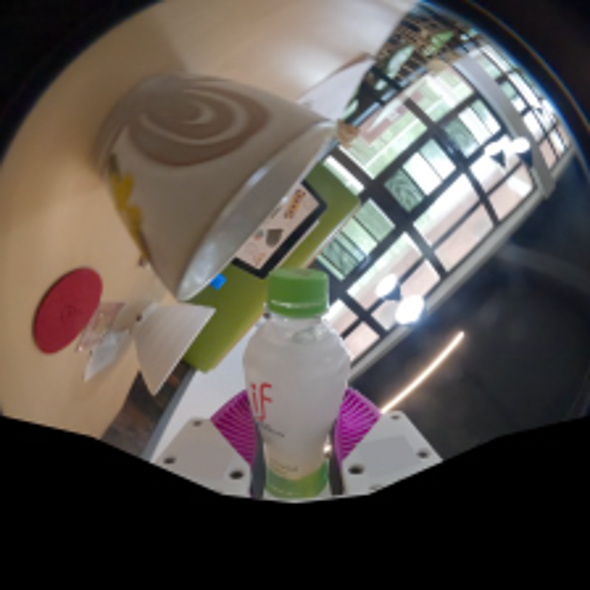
### Pixel x=417, y=135 and pixel x=430, y=359: distance? Answer in feet.
~10.0 feet

### Pixel x=430, y=175 and pixel x=222, y=262: distance? Answer in feet.
~11.0 feet

### Pixel x=185, y=406 and pixel x=327, y=214: distance? Answer in feet.
~4.5 feet

### Estimate the distance from the camera to pixel x=430, y=359. Answer in feet.
~8.6 feet

### How far off is pixel x=222, y=262 from whoever took this picture? Answer in feet.
~0.5 feet

### From the camera's point of view, which is nearer: pixel x=370, y=343 or pixel x=327, y=214?
pixel x=327, y=214

### What is the depth value of pixel x=417, y=135? Answer in feet.
~7.3 feet

